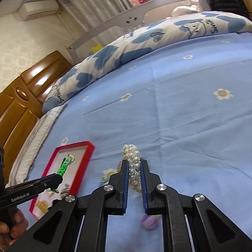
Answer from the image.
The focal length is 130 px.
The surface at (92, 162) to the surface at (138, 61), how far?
approx 65.4 centimeters

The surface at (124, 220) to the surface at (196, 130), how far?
Somewhere around 21.7 centimeters.

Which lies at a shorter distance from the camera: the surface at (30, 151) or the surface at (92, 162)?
The surface at (92, 162) is closer.

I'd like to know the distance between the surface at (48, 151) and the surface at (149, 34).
About 90.1 centimeters.

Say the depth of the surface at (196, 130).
It's roughly 22.2 centimeters from the lens.

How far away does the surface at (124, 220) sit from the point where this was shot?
Looks like 17.1 centimeters.

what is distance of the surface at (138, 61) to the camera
The surface at (138, 61) sits about 70.6 centimeters away.

